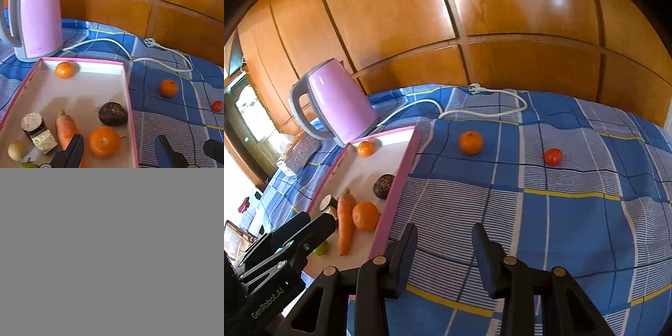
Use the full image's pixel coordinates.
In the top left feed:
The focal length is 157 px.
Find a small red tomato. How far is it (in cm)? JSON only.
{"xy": [217, 106], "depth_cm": 30.9}
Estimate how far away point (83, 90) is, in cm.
28.9
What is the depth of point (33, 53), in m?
0.326
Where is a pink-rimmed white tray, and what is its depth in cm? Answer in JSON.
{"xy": [129, 122], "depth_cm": 22.4}
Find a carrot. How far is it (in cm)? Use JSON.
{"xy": [66, 130], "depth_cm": 18.9}
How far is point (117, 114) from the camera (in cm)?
22.8
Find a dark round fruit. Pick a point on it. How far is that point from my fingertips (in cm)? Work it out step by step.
Where the fingertips would meet: at (118, 137), depth ≈ 13.1 cm
Dark round fruit: at (113, 113), depth ≈ 22.8 cm
Ahead = object depth − fingertip depth = 22.8 − 13.1 = 9.7 cm
Right of the fingertips ≈ -0.8 cm
Down from the fingertips ≈ -0.9 cm
Total distance = √(ahead² + right² + down²) = √(9.7² + (-0.8)² + (-0.9)²) = 9.8 cm
